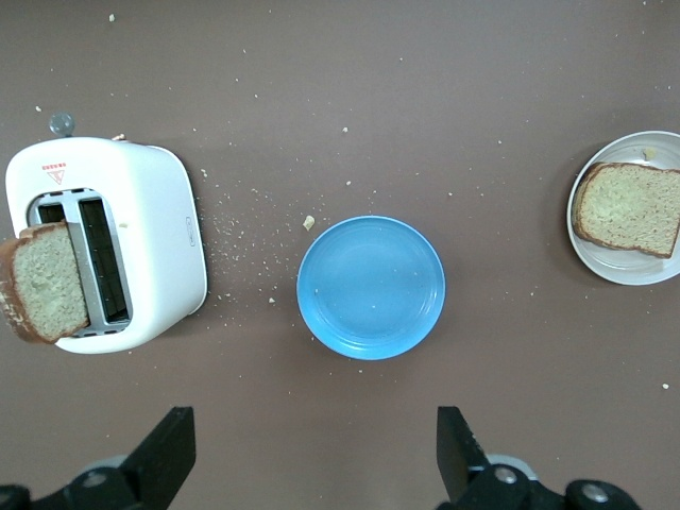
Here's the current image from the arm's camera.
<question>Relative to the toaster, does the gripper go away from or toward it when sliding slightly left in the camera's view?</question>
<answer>Toward</answer>
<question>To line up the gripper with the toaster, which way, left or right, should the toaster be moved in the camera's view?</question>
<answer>Right</answer>
